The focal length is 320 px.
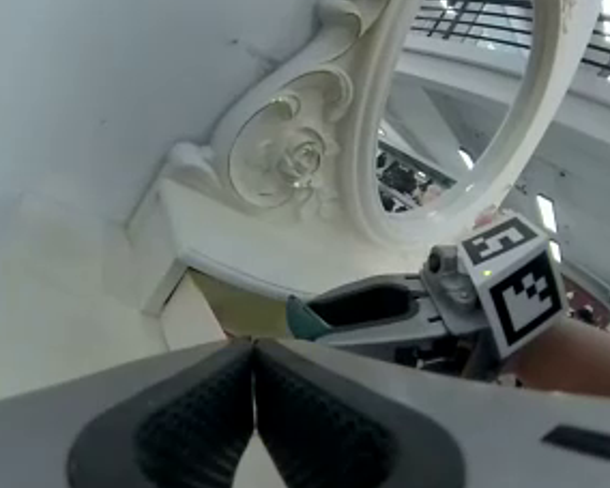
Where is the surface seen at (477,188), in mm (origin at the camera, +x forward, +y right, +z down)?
(665, 372, -107)

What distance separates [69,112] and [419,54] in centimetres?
402.4

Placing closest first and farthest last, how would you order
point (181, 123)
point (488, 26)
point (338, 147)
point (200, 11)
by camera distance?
point (200, 11), point (181, 123), point (338, 147), point (488, 26)

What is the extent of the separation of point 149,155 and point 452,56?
3.754 m

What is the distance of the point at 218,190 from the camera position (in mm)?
347

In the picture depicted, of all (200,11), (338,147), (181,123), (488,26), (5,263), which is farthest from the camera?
(488,26)

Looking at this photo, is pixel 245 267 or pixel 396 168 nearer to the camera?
pixel 245 267

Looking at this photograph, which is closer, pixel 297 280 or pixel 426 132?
pixel 297 280

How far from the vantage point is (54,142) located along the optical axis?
257 millimetres

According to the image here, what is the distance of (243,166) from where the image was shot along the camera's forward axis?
348mm

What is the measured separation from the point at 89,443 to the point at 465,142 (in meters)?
4.539

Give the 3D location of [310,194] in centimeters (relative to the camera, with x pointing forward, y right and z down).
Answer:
(42.6, 0.8, -6.4)

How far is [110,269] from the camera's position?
284mm

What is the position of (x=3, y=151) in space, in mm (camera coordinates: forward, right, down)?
(232, -301, -80)

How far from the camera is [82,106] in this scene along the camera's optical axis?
253 mm

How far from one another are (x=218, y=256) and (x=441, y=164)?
4281mm

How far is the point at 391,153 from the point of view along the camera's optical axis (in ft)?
12.797

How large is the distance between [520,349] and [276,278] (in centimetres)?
20.4

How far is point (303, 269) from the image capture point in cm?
37.4

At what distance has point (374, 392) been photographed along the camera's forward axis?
0.076 meters

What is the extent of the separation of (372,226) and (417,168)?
3.730 m

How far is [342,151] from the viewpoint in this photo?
15.98 inches

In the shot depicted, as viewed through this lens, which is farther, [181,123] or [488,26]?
[488,26]
